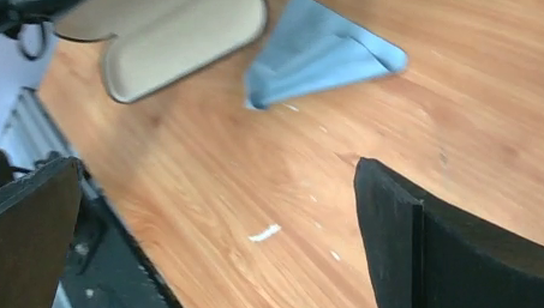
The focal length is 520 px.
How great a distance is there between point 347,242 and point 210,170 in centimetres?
16.6

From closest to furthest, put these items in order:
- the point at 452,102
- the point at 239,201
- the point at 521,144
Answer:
the point at 521,144 → the point at 452,102 → the point at 239,201

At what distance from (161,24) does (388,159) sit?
8.14 inches

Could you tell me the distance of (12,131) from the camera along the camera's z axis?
2.804 feet

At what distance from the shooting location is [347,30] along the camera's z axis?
0.409 metres

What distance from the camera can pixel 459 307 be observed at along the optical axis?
85 mm

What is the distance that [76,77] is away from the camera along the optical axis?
730 millimetres

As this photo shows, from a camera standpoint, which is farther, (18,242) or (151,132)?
(151,132)

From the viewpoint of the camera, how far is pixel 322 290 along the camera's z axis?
38.8 cm

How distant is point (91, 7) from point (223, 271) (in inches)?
9.71

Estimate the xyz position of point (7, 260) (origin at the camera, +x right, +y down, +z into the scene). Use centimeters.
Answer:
(-5.2, 2.1, 10.1)

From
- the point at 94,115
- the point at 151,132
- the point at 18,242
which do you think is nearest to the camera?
the point at 18,242

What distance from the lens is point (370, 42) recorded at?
392mm

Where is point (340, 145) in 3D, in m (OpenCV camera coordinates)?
(0.051, -0.007, 0.398)

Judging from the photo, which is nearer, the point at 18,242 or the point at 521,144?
the point at 18,242

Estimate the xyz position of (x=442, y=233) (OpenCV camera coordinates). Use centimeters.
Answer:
(2.9, 1.3, 9.2)

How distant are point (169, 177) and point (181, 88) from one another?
3.83 inches

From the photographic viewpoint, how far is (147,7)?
38.8 centimetres

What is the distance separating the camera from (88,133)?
2.214 ft

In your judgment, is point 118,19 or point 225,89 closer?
point 118,19

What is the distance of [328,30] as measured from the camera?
423 millimetres

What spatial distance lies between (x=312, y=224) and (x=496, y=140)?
5.77 inches

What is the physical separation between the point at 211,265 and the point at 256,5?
0.762 feet
